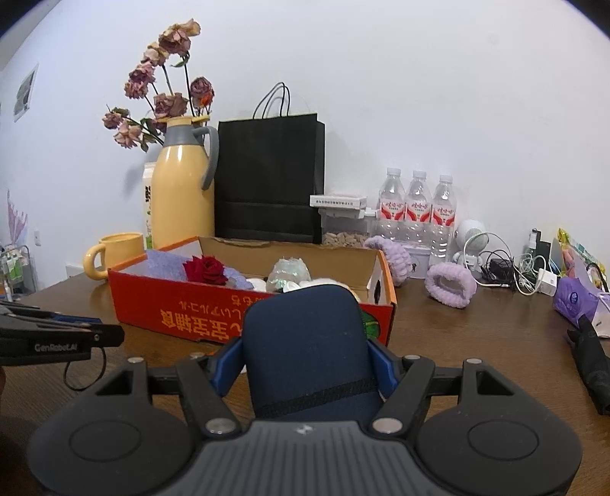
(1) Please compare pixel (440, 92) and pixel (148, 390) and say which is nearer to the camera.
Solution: pixel (148, 390)
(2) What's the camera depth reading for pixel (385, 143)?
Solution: 0.618m
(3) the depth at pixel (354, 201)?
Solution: 0.521m
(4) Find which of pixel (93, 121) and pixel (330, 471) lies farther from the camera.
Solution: pixel (93, 121)
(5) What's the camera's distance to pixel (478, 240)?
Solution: 0.561m
